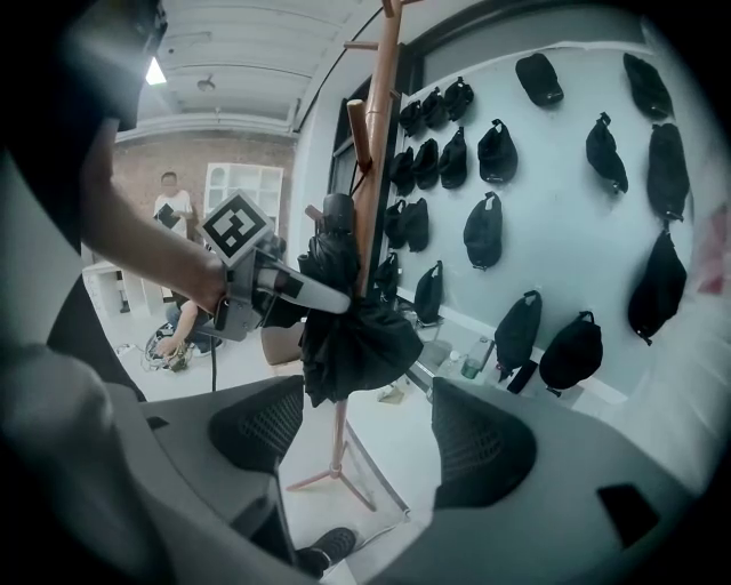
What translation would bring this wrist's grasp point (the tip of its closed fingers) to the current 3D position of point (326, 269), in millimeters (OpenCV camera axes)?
(-41, -83, 96)

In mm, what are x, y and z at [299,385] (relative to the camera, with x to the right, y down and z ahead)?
(-38, 53, 89)

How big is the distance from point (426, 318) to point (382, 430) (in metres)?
0.564

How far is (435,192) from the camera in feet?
2.338

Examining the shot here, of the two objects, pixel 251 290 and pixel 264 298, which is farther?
pixel 264 298

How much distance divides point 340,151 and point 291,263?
4.480 feet

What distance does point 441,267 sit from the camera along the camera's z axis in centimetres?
73.3

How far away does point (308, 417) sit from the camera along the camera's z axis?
2.918 ft

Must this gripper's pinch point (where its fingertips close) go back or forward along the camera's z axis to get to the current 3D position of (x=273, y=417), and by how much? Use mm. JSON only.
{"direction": "back", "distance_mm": 44}

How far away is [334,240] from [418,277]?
0.723 meters

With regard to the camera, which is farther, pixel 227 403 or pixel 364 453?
pixel 364 453

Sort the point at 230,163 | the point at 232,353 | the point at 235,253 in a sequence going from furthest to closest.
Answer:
the point at 230,163
the point at 232,353
the point at 235,253

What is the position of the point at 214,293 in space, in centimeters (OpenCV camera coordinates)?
(-17.8, -0.1, 16.4)

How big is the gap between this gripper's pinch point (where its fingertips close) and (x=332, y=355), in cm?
8.6

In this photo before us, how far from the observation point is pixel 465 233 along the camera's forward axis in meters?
0.559

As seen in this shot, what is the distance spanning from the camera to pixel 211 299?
6.47 inches

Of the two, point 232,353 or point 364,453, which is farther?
point 232,353

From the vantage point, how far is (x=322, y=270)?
20.3 cm

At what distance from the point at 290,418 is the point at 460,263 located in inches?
29.45

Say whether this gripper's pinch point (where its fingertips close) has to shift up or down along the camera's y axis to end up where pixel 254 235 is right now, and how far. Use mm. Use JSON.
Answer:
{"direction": "up", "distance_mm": 111}

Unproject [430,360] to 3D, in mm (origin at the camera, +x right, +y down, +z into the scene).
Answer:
(379, 393, 953)

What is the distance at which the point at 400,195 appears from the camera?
2.899 ft

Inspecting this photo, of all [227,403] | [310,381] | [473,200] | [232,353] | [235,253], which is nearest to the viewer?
[227,403]

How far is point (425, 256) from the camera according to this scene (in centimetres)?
81.0

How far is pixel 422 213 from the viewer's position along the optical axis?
2.430ft

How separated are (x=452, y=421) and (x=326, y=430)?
1095 millimetres

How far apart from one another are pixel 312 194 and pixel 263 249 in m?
1.763
